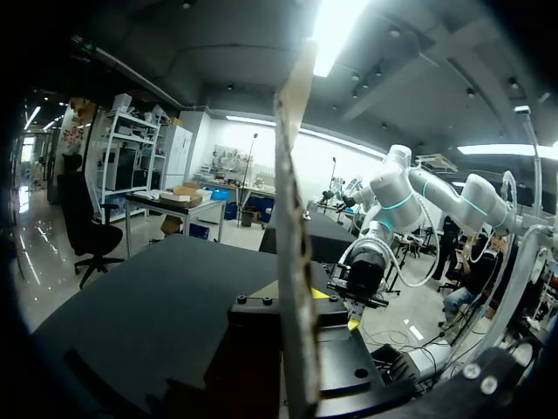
Roughly how far is the spot at pixel column 436, row 137 from the spot at pixel column 357, row 132 in the actual scene?
(1) 7.21 meters
(2) 4.89 meters
(3) 2.25 meters
(4) 3.32 meters
3
How far away from the viewer does the spot at pixel column 267, row 80 sit?
(1) 3.27 meters
(2) 1.60 meters
1
How far away from the viewer does the spot at pixel column 436, row 137 sit?
(1) 3.27 meters
(2) 5.32 meters
(3) 2.02 meters
1
closer one? the spot at pixel column 425, row 326 / the spot at pixel column 267, row 113
(1) the spot at pixel column 267, row 113
(2) the spot at pixel column 425, row 326
2
Length of the straight line joining the spot at pixel column 425, row 326 and the spot at pixel column 267, row 80?
(1) 3.23 meters
(2) 5.04 meters
2
how far the spot at pixel column 267, row 113 from the spot at pixel column 267, row 108
(1) 0.06 meters
(2) 0.10 meters
(3) 0.23 meters
(4) 0.15 meters
4
